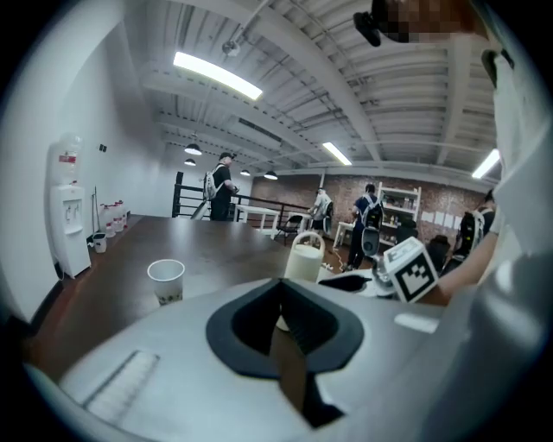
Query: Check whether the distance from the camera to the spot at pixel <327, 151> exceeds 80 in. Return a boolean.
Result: true
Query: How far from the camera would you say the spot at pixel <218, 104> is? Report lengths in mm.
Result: It's 1889 mm away.
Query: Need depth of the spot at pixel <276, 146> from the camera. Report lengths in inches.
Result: That's 145.4 in.
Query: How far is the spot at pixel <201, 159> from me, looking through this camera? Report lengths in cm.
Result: Close to 515.1 cm.
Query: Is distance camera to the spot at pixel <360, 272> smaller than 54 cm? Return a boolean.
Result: true
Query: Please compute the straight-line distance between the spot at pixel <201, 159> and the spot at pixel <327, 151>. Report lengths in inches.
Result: I'd say 205.5 in.
